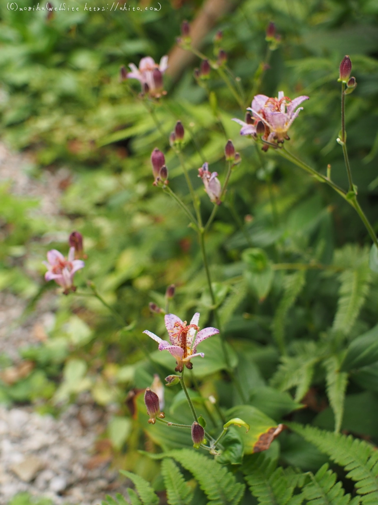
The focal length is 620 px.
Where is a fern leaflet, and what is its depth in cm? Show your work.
Location: (336, 388)
Edges: (333, 356), (339, 431)
Span in pixels = sqrt((339 - 333)^2 + (431 - 356)^2) = 75 px
Real span: about 4.4 cm
Depth = focal length * real span / span in pixels = 620 * 4.4 / 75 = 36.4 cm
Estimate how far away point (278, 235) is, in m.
0.44
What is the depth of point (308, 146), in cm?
54.1
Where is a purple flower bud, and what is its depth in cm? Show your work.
Location: (153, 406)
Edges: (148, 387), (156, 422)
Span in pixels = sqrt((156 - 148)^2 + (422 - 387)^2) = 36 px
Real span: about 1.7 cm
Depth = focal length * real span / span in pixels = 620 * 1.7 / 36 = 29.3 cm
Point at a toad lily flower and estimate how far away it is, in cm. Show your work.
Location: (182, 339)
Edges: (143, 332), (219, 332)
Span in pixels = 219 - 143 = 76 px
Real span: about 3.7 cm
Depth = focal length * real span / span in pixels = 620 * 3.7 / 76 = 30.2 cm
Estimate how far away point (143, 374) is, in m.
0.41
